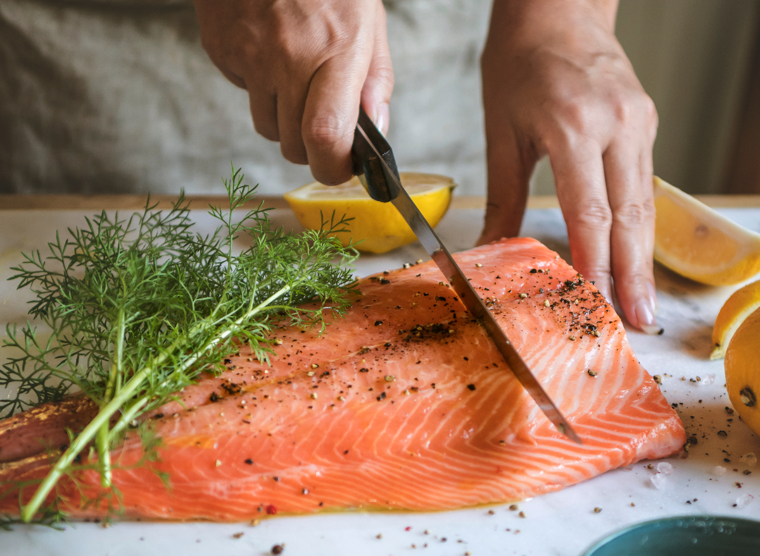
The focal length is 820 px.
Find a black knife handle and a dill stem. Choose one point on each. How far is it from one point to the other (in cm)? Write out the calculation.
Black knife handle: at (371, 161), depth ≈ 38.6 cm
Dill stem: at (117, 405), depth ≈ 29.2 cm
Difference in the image plane ≈ 13.4 cm
Depth difference = 38.6 − 29.2 = 9.4 cm
Distance = √(difference in the image plane² + depth difference²) = √(13.4² + 9.4²) = 16.4 cm
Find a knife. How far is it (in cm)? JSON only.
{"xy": [395, 193], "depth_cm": 38.3}
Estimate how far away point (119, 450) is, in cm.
30.6
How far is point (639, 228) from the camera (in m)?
0.432
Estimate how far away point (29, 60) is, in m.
0.555
